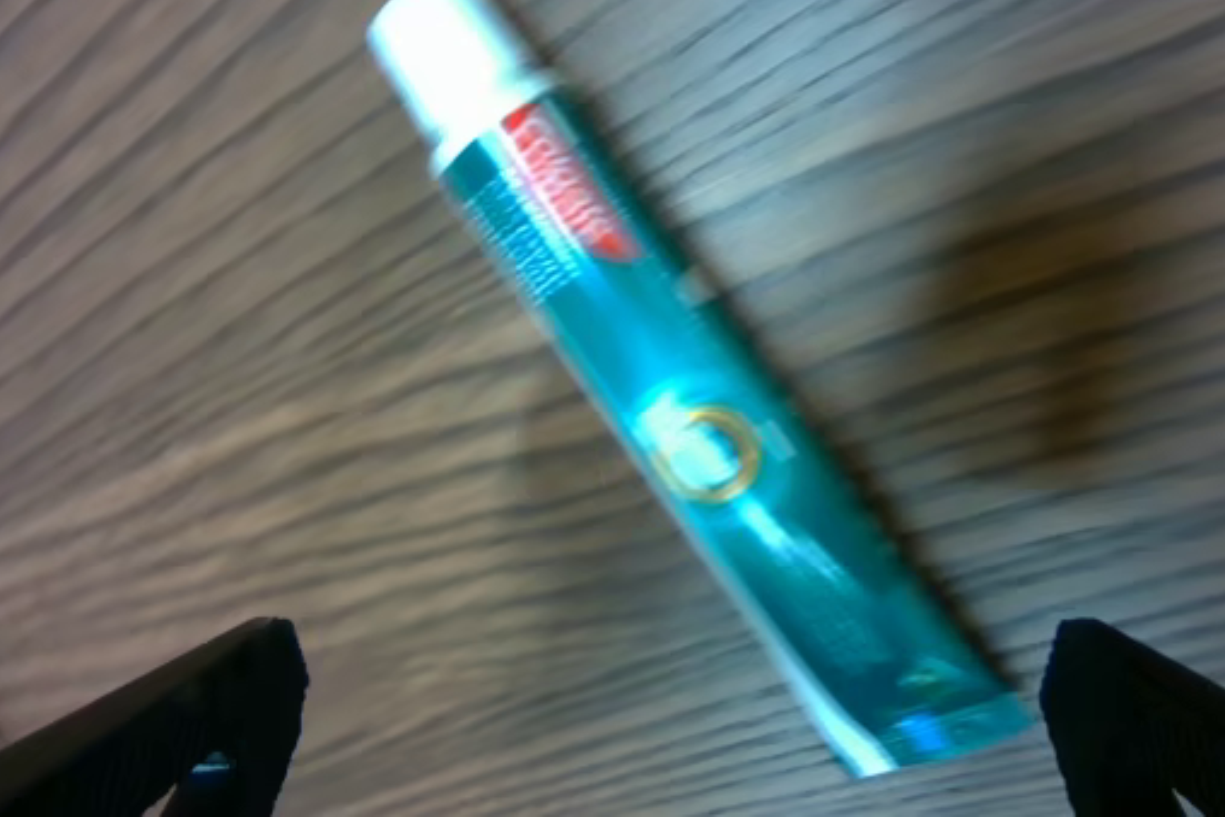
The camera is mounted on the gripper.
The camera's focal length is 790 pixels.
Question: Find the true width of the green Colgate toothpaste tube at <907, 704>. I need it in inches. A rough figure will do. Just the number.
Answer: 1

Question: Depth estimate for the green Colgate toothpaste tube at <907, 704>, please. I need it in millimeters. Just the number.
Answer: 126

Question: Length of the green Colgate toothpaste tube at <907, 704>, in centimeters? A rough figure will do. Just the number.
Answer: 14

